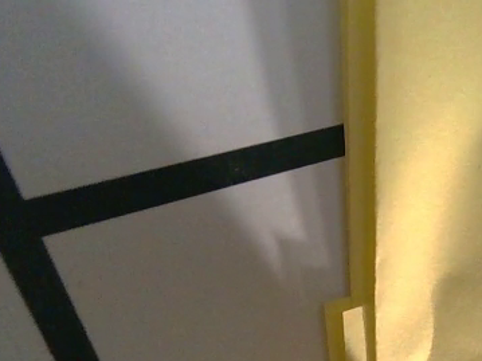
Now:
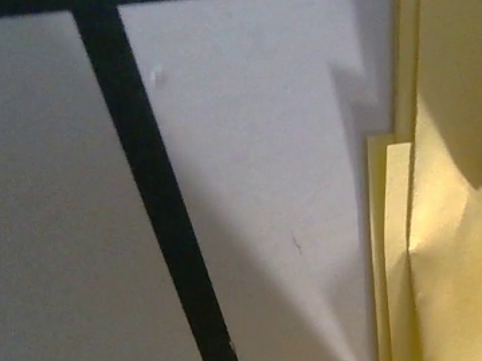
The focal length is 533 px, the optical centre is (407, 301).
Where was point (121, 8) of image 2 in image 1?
[46, 238]
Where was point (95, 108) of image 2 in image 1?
[24, 323]
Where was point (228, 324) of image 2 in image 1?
out of view
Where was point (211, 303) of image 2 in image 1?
out of view
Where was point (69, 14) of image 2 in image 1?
out of view
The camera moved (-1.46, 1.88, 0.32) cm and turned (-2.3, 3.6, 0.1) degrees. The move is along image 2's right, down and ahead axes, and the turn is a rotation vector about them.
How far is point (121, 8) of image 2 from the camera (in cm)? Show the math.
Same point in image 1: (46, 238)
Lens distortion: too large to triangulate
Depth by eye: about 5.0 cm
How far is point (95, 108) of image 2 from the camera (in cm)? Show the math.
Same point in image 1: (24, 323)
Lens distortion: small
With the camera's turn undone = (24, 323) rotated by (2.3, -3.6, -0.1) degrees = (-29, 303)
Shift in y = 303 - 108 = 195 px
Pixels from centre = 303 - 301 = 2 px
Depth = (focal length * move down - pixels from centre * move ahead) / shift = (533 * 1.88 - 2 * 0.32) / 195 = (1002.04 - 0.64) / 195 = 1001.4 / 195 = 5.1 cm
